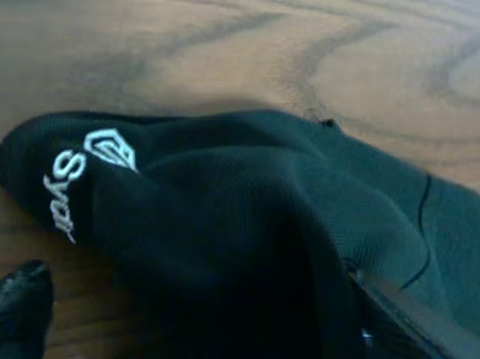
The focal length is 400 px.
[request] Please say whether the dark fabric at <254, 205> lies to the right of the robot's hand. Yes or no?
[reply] Yes
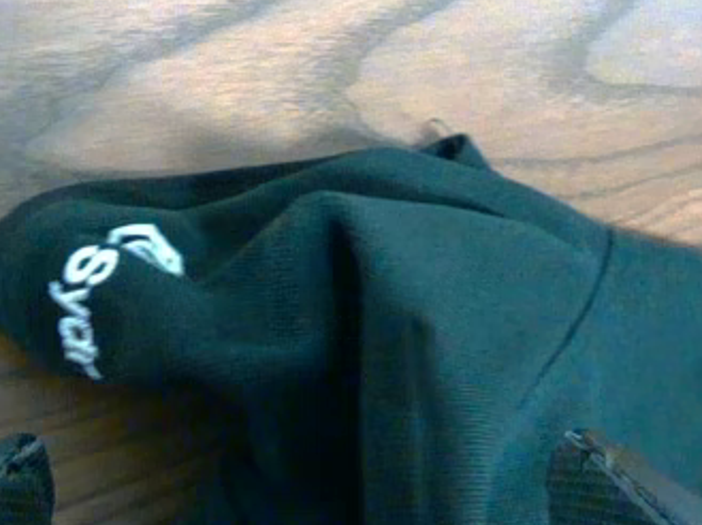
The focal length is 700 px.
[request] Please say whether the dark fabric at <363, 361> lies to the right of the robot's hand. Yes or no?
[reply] Yes
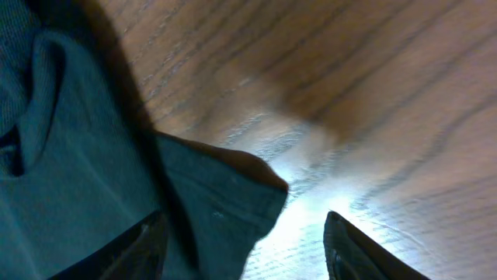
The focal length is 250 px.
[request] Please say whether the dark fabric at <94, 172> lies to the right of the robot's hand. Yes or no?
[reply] No
